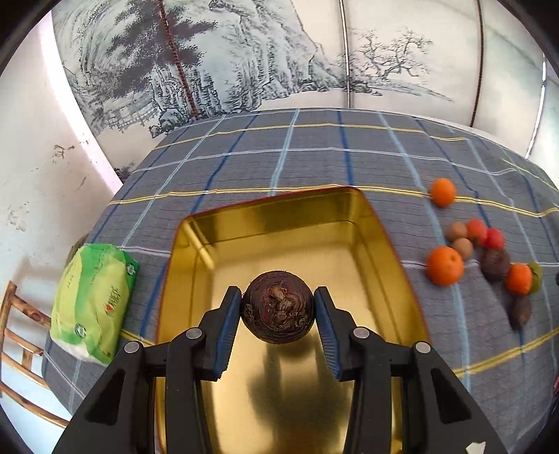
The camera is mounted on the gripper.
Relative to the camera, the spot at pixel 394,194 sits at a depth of 24.3 cm.
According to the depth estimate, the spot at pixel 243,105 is 57.7 cm from the camera.
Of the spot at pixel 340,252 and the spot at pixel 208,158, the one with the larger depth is the spot at pixel 208,158.
